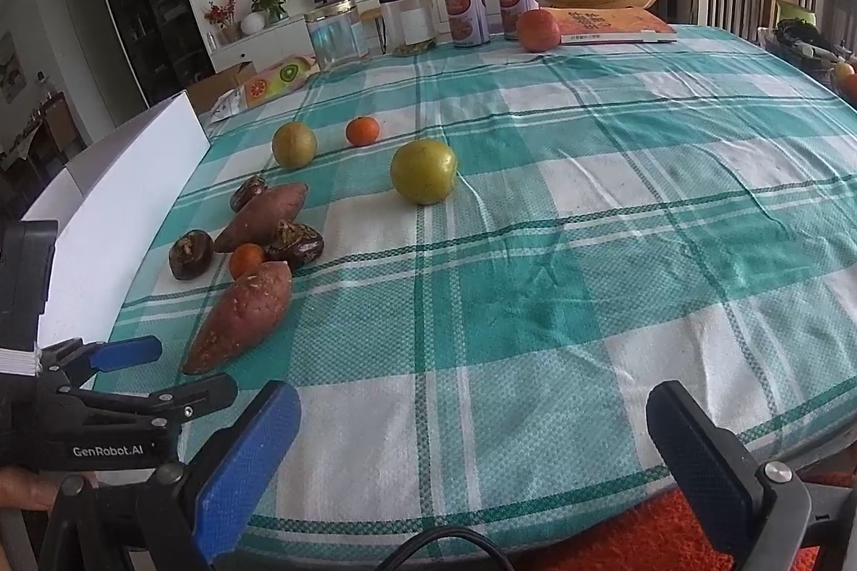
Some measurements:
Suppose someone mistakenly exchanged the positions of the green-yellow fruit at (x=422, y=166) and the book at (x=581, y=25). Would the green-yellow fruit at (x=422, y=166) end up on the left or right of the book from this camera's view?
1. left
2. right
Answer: 2
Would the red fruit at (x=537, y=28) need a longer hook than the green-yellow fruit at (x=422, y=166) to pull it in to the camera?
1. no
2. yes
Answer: 2
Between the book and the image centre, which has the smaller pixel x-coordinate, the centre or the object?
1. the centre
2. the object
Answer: 1
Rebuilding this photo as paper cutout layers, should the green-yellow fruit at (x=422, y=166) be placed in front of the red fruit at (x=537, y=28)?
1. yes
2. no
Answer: 1
